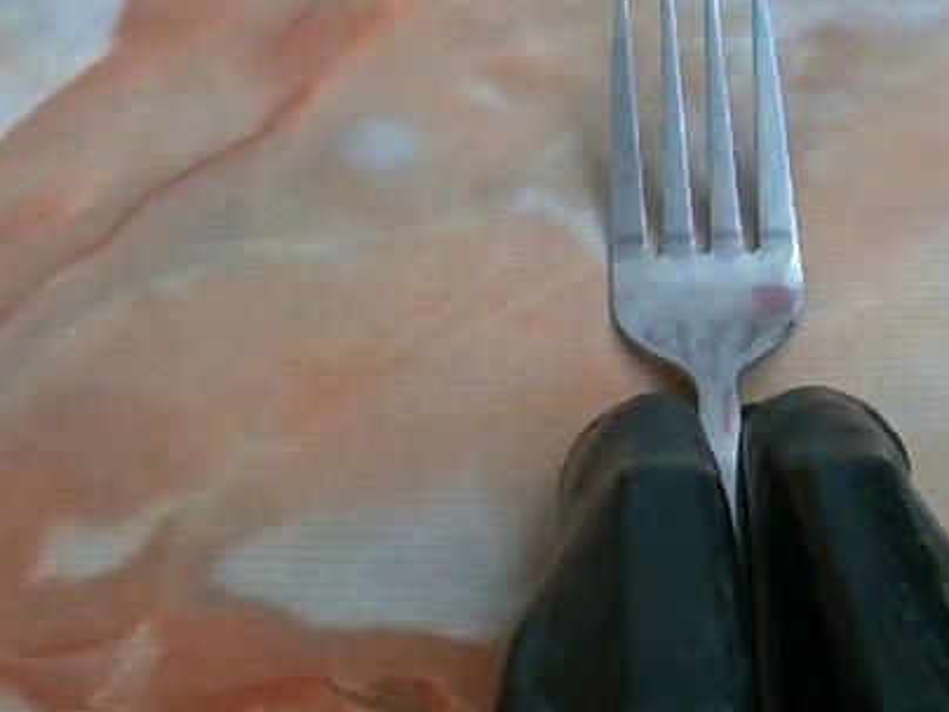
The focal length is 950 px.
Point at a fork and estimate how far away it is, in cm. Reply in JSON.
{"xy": [710, 306], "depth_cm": 11.6}
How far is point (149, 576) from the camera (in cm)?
10.6
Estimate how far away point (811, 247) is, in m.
0.118
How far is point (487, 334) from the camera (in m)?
0.118
